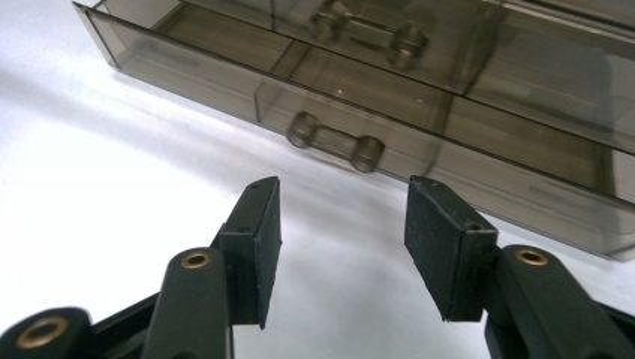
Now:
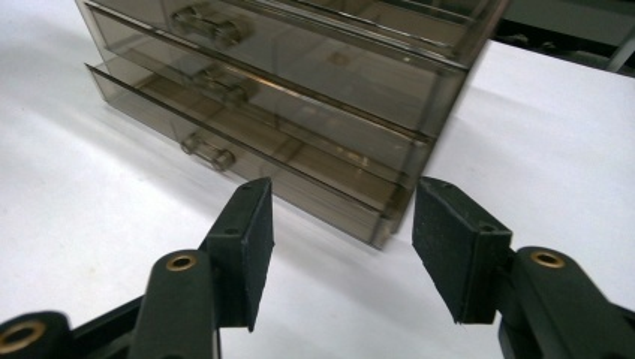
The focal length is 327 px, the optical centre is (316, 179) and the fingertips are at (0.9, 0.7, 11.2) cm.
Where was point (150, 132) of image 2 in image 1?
[207, 112]
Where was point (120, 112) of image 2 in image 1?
[144, 83]
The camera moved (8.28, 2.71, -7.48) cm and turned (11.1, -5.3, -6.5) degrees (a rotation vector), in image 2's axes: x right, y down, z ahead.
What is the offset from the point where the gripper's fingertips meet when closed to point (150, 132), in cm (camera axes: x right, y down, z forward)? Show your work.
Same point in image 1: (207, 112)
Lens distortion: small
With the camera's turn undone = (207, 112) rotated by (-11.1, 5.3, 6.5) degrees = (246, 167)
Shift in x = 246 - 150 = 96 px
Pixels from centre = 246 - 316 = -70 px
Depth = (focal length * move right - pixels from centre * move ahead) / shift = (327 * 8.28 - (-70) * (-7.48)) / 96 = (2707.56 - 523.6) / 96 = 2183.96 / 96 = 22.7 cm
Right of the camera = (x - centre x) * depth / focal length = (150 - 316) * 22.7 / 327 = -11.5 cm
Down from the camera = (y - centre y) * depth / focal length = (132 - 179) * 22.7 / 327 = -3.3 cm
Offset = (right, down, depth) - fingertips = (-11.5, -3.3, 22.7) - (0.9, 0.7, 11.2) = (-12.4, -4.0, 11.5) cm
Would closing now pinch that exact spot? no
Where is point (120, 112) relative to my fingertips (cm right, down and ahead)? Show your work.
Same point in image 1: (144, 83)
Lens distortion: small
With the camera's turn undone = (144, 83) rotated by (-11.1, 5.3, 6.5) degrees = (194, 136)
Shift in x = 194 - 120 = 74 px
Pixels from centre = 194 - 316 = -122 px
Depth = (focal length * move right - pixels from centre * move ahead) / shift = (327 * 8.28 - (-122) * (-7.48)) / 74 = (2707.56 - 912.56) / 74 = 1795 / 74 = 24.3 cm
Right of the camera = (x - centre x) * depth / focal length = (120 - 316) * 24.3 / 327 = -14.6 cm
Down from the camera = (y - centre y) * depth / focal length = (112 - 179) * 24.3 / 327 = -5.0 cm
Offset = (right, down, depth) - fingertips = (-14.6, -5.0, 24.3) - (0.9, 0.7, 11.2) = (-15.5, -5.7, 13.1) cm
Would closing now pinch that exact spot? no
